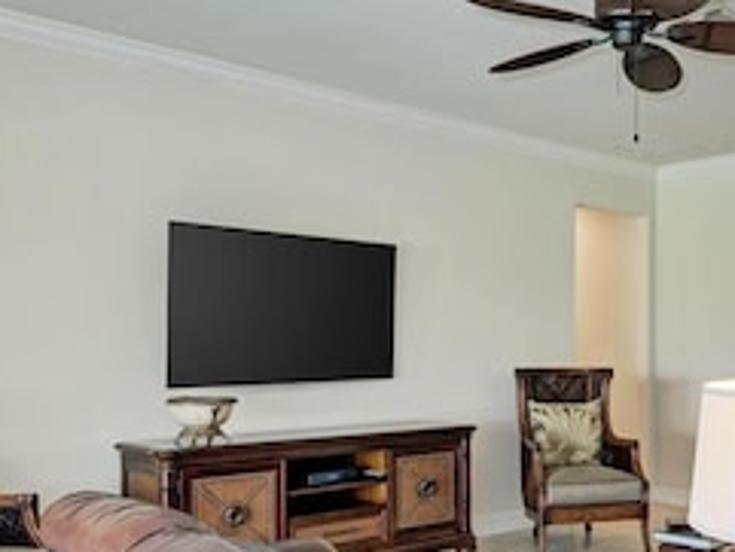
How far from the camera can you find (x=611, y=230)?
7.08 m

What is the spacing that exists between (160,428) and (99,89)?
1541mm

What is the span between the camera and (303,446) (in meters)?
4.51

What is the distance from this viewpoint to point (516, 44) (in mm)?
4135

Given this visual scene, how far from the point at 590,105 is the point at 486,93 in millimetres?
587

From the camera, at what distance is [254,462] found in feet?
14.3

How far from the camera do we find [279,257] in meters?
4.96

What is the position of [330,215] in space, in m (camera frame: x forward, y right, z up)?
(5.21, -0.15, 0.32)

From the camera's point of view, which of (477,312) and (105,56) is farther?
(477,312)

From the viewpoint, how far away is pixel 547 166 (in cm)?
611

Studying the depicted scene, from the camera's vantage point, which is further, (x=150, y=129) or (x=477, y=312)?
(x=477, y=312)

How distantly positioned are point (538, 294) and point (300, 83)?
2.02m

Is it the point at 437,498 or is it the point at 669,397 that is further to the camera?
the point at 669,397

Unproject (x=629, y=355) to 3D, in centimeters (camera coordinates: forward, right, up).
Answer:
(683, 199, -60)

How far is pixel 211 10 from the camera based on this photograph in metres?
4.06

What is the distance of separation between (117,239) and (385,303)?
1.43 meters

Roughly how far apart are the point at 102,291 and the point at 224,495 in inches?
41.9

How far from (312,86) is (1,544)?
2596mm

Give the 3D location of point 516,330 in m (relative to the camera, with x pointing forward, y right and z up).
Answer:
(5.91, 0.96, -0.35)

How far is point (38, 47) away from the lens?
4.44m

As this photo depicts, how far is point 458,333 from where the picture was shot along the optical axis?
5651 millimetres
